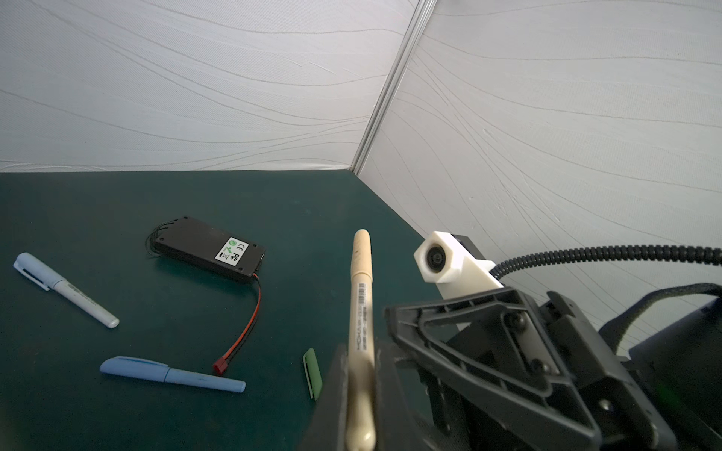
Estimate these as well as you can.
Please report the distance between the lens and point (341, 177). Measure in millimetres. 826 millimetres
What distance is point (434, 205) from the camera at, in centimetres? 76.8 centimetres
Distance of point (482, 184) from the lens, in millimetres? 671 millimetres
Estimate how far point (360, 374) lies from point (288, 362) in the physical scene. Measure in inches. 11.5 inches
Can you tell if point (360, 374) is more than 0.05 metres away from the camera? Yes
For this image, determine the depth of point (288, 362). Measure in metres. 0.333 metres
